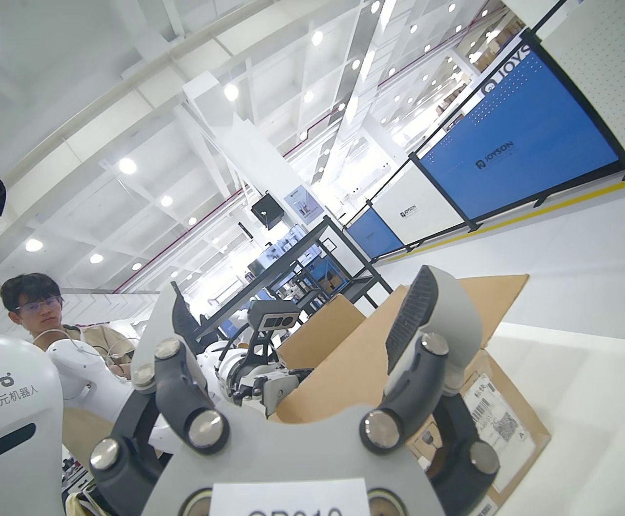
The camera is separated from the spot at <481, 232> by 2.35 metres.
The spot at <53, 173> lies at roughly 3.55 metres from the camera.
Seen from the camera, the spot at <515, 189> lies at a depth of 2.05 metres.
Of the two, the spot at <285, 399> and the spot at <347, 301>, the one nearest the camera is the spot at <285, 399>.
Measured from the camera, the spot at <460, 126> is 2.08 metres away.
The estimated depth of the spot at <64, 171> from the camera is 3.57 metres.
